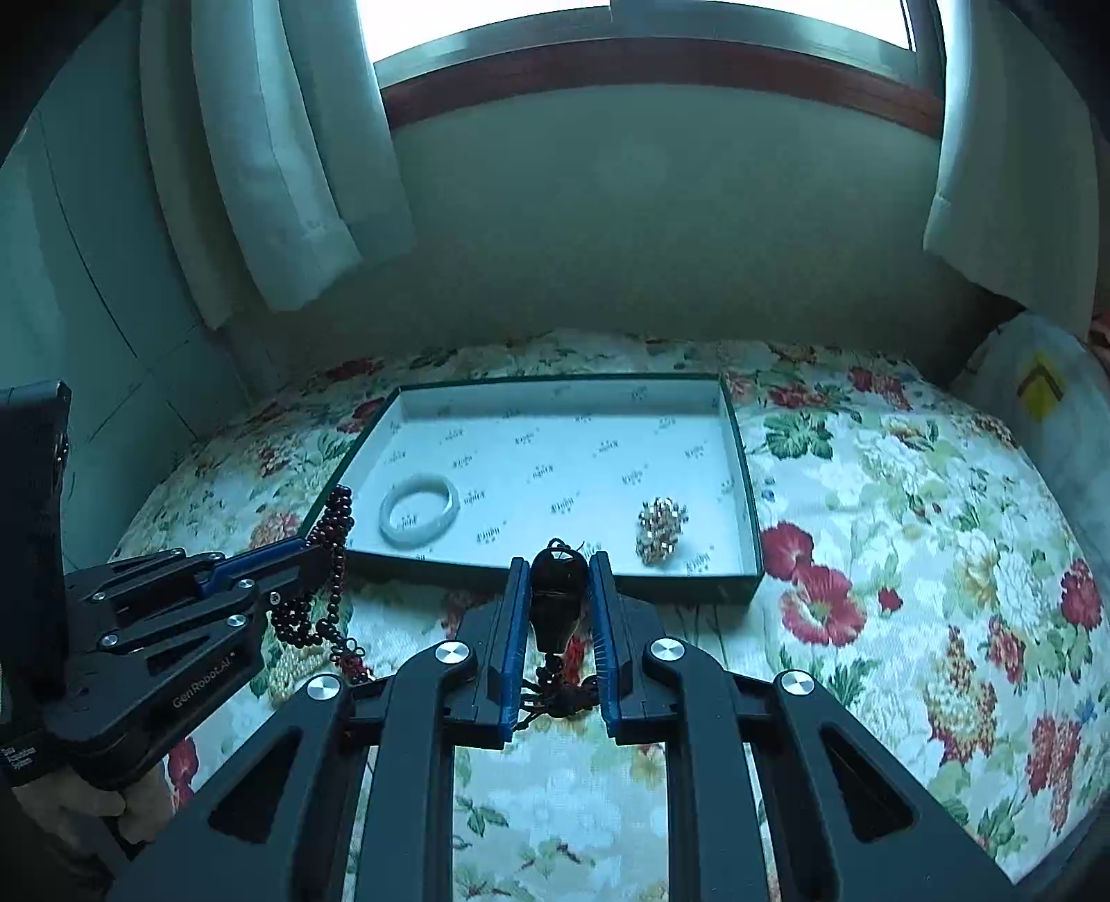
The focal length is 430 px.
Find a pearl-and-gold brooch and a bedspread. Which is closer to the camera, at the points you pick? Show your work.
Pearl-and-gold brooch: pixel (661, 531), depth ≈ 27.5 cm
Bedspread: pixel (901, 556), depth ≈ 23.4 cm
Compare the depths: 23.4 < 27.5
Closer: bedspread
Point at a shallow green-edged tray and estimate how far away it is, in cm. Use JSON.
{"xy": [741, 486], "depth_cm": 28.2}
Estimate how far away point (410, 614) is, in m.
0.269
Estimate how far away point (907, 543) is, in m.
0.239
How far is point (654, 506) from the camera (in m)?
0.293
